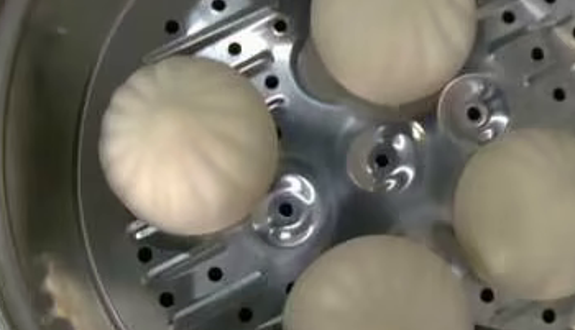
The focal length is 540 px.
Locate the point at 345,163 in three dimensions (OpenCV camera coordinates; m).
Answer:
(0.028, -0.001, 0.258)

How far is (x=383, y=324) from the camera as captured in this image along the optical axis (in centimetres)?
20.1

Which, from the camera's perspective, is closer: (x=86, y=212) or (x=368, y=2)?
(x=368, y=2)

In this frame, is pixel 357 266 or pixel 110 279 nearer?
pixel 357 266

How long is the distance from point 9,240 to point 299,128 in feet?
0.423

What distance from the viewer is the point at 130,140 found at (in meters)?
0.225

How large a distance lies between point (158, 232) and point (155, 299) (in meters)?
0.031

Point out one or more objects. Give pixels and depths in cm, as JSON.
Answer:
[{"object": "shiny perforated basket", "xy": [69, 55], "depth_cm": 25.6}]

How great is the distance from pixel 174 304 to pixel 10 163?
0.093m

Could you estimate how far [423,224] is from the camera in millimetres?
249

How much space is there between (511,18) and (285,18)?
0.362 ft

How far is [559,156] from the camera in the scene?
0.206 meters

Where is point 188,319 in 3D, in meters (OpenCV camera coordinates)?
(-0.046, 0.072, 0.253)

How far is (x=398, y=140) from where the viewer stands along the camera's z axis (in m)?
0.255

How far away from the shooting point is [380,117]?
0.258 m

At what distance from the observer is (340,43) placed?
0.752 ft

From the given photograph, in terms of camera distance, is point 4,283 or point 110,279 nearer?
point 4,283

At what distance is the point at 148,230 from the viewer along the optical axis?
0.262 meters
